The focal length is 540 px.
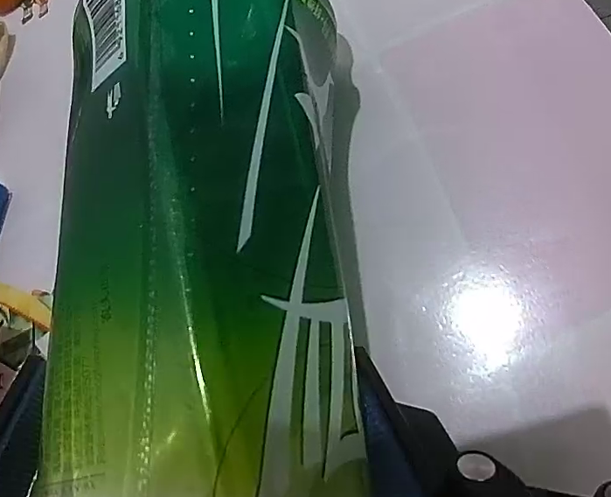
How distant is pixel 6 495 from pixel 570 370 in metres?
0.121

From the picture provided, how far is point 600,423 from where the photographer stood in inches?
4.32

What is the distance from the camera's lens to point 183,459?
0.248 feet

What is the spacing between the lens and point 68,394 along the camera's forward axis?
0.083 m

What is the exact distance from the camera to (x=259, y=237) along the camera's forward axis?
0.304 ft

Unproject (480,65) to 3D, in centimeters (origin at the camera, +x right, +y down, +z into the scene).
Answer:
(5.4, -5.2, 14.7)

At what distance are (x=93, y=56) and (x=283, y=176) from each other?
52mm

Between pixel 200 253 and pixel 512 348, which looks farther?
pixel 512 348

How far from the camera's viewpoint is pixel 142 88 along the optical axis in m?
0.099

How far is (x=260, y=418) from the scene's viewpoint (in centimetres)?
8.1

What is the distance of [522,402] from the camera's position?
0.118 metres

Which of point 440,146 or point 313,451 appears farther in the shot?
point 440,146

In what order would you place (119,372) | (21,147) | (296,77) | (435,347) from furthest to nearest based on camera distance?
1. (21,147)
2. (435,347)
3. (296,77)
4. (119,372)

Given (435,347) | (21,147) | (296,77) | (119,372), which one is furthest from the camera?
(21,147)

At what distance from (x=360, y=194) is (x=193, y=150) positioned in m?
0.063

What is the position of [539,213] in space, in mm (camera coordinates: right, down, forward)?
(61, -8, 130)

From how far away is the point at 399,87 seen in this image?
15.3cm

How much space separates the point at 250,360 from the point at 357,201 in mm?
73

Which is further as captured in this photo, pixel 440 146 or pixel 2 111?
pixel 2 111

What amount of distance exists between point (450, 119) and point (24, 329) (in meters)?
0.157

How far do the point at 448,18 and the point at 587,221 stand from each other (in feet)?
0.248

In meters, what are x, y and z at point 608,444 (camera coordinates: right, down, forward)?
(0.074, 0.045, 0.107)

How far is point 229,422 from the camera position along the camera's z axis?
79mm
